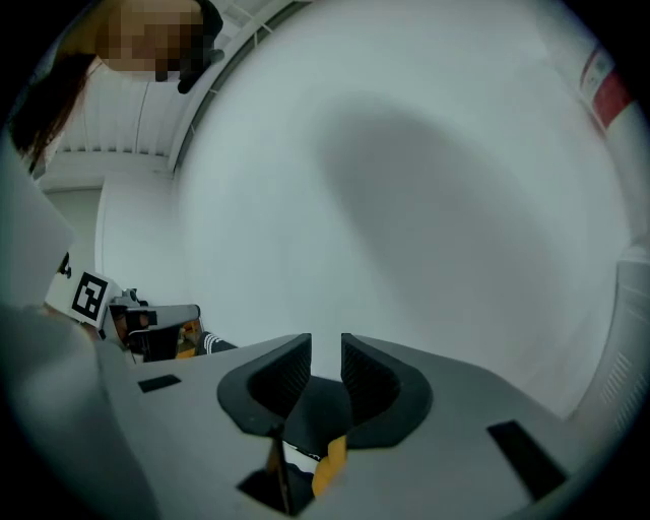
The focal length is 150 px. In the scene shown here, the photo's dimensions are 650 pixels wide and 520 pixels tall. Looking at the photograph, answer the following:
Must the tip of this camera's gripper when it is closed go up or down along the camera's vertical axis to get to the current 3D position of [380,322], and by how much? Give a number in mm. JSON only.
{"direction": "down", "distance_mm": 74}

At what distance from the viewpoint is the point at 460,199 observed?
0.20 meters

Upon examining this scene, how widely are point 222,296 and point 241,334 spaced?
201mm

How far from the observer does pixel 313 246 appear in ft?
1.13

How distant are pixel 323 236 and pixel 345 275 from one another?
0.320ft

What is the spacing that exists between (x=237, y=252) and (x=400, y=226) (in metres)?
0.54

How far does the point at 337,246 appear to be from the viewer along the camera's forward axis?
0.32 m

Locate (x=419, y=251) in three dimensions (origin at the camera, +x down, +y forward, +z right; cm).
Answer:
(-1.4, 24.6, 16.3)

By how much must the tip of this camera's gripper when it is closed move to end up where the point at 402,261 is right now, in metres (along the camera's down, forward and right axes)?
(-0.049, 0.154, 0.143)

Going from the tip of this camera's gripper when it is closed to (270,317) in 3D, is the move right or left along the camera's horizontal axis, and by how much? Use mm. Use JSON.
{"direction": "left", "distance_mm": 171}

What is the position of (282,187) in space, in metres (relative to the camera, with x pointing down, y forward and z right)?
(-0.188, 0.372, -0.115)

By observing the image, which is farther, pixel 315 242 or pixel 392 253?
pixel 315 242

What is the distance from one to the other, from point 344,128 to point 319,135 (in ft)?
0.21

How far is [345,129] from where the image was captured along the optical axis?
27.7 centimetres

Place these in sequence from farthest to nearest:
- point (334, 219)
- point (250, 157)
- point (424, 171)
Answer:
point (250, 157) → point (334, 219) → point (424, 171)

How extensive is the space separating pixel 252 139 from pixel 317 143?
0.32 metres

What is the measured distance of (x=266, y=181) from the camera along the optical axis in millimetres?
405

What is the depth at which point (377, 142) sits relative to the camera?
0.25 metres

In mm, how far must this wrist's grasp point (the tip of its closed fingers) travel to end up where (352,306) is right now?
220

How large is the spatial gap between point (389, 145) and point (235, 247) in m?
0.57

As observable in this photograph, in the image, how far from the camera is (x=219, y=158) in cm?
58.4

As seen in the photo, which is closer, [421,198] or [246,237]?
[421,198]

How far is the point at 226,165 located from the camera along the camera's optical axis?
0.55 m

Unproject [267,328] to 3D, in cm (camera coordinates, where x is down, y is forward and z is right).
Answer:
(23.3, 47.2, -19.9)

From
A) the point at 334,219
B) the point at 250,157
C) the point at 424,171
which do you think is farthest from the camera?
the point at 250,157

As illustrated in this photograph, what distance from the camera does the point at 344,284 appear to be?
317mm

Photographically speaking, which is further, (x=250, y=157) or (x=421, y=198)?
(x=250, y=157)
